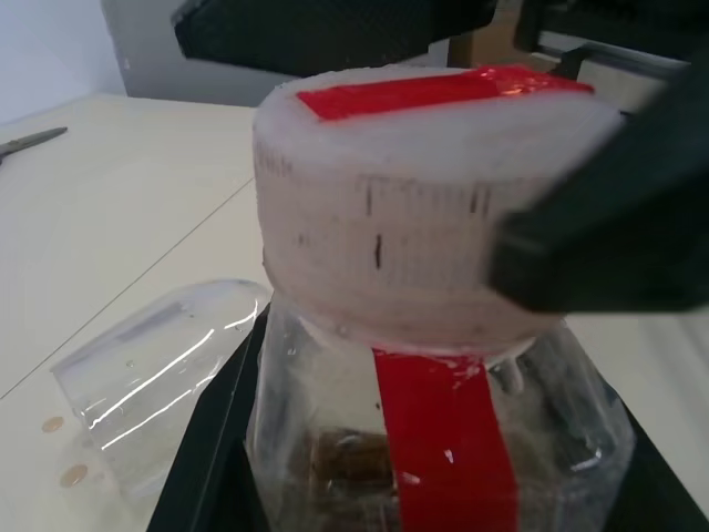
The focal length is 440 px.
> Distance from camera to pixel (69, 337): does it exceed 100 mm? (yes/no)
yes
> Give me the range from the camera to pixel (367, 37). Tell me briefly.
Somewhere near 80 mm.
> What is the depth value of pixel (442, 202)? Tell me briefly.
It's about 67 mm away.
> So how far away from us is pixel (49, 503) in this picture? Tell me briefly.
Roughly 185 mm.
